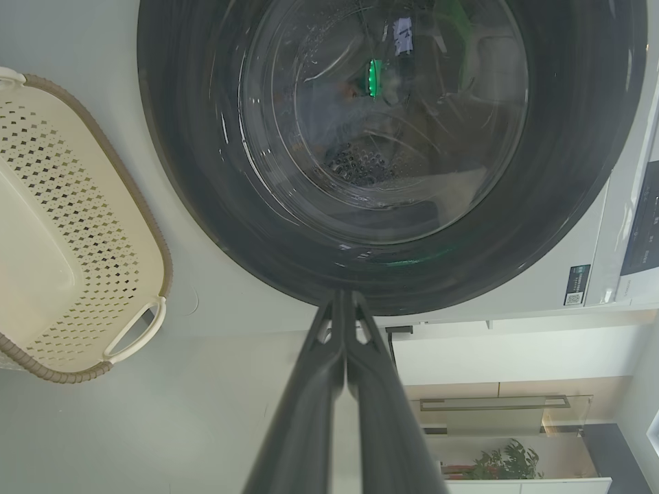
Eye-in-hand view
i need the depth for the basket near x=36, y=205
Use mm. 375mm
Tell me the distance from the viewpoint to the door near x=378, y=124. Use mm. 375mm
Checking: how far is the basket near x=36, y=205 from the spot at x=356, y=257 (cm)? 37.0cm
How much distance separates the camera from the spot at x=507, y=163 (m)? 0.354m
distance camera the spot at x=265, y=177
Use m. 0.383m
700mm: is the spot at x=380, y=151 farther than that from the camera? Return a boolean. false
